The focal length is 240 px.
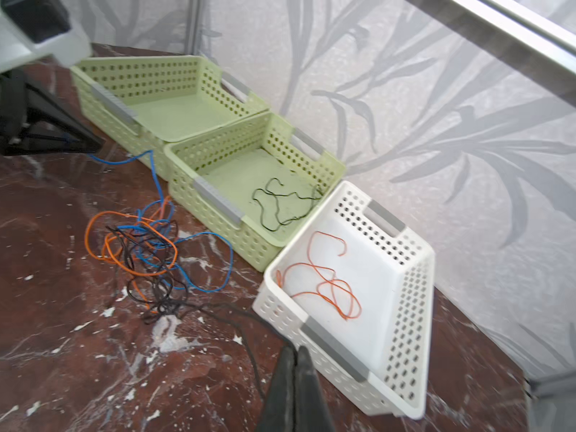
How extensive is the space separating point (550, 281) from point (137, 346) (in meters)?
0.66

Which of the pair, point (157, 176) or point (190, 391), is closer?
point (190, 391)

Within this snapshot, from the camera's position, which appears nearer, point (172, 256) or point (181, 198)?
point (172, 256)

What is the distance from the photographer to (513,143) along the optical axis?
1.339ft

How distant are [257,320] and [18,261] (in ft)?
0.87

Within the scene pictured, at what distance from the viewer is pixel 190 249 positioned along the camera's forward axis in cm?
34.7

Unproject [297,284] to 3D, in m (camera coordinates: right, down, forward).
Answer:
(0.015, 0.101, 0.378)

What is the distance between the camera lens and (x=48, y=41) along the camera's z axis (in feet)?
0.64

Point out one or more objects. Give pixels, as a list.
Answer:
- dark cable (231,307)

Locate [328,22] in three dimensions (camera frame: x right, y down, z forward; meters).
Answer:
(0.089, -0.393, 0.529)

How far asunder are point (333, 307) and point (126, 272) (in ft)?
0.94

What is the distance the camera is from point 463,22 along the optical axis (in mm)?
400

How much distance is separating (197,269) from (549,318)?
0.64 m

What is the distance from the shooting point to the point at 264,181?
50.5 cm

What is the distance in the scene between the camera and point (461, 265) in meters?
0.52

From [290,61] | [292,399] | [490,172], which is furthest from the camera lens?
[290,61]

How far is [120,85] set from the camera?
450 mm

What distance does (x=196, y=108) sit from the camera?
57.3 cm
